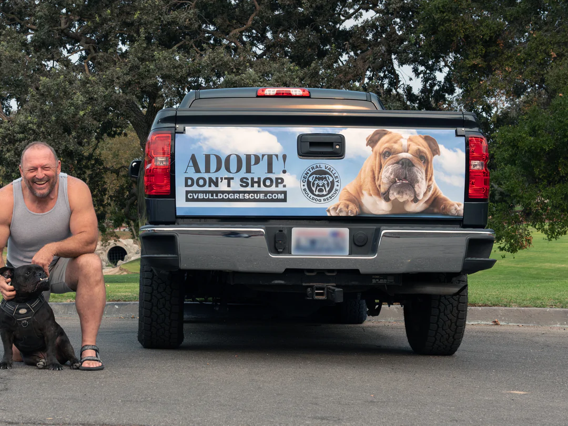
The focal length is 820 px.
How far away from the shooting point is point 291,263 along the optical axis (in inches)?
208

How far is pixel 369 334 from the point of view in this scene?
8151 millimetres

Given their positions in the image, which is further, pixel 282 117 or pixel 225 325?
pixel 225 325

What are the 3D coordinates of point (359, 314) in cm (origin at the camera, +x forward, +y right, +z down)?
(884, 81, 108)

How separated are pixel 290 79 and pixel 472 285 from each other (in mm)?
7594

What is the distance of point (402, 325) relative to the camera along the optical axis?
9213mm

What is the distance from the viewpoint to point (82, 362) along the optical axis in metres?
5.21

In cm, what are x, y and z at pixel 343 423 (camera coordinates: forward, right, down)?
(388, 28, 98)

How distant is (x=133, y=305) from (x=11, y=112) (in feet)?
40.5

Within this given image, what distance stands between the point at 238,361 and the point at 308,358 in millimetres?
576

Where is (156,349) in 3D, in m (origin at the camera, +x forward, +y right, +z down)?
(6.37, -0.99, 1.06)

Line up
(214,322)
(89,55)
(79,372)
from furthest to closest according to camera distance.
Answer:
(89,55), (214,322), (79,372)

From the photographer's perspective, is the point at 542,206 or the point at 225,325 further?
the point at 542,206

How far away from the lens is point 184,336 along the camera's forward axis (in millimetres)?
7591

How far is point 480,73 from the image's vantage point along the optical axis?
64.8 feet

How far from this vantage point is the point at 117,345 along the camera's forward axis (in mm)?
6630

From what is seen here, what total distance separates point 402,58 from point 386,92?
49.2 inches

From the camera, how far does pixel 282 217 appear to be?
5.37 metres

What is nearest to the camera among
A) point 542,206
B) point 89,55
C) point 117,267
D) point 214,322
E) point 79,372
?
point 79,372

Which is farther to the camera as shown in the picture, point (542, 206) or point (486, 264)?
point (542, 206)

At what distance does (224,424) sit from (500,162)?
14.3m

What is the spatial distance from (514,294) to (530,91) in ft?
33.0

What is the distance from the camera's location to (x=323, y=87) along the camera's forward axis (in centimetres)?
2089
